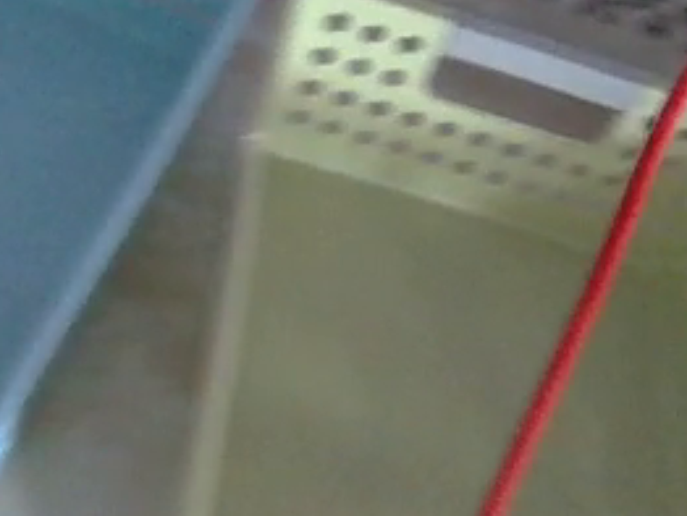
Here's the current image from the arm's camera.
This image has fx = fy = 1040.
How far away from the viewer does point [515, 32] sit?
roughly 42.3 cm
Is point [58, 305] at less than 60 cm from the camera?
yes
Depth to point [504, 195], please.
roughly 46.7 cm
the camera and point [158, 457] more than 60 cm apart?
no
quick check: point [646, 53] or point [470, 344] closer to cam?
point [470, 344]
